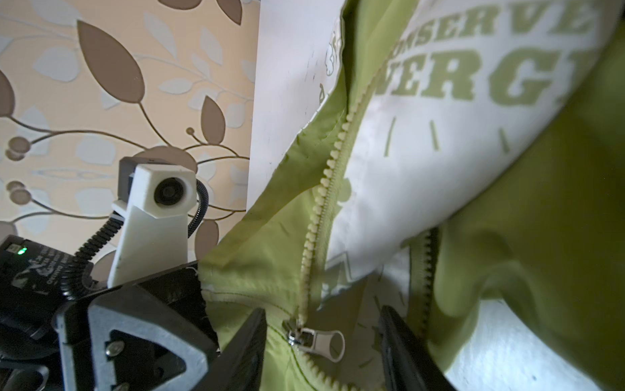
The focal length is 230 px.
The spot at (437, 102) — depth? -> 0.070 m
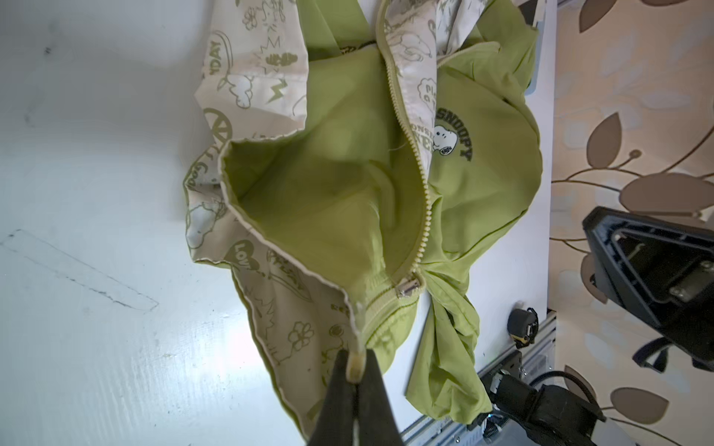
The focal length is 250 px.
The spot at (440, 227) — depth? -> 0.294 m
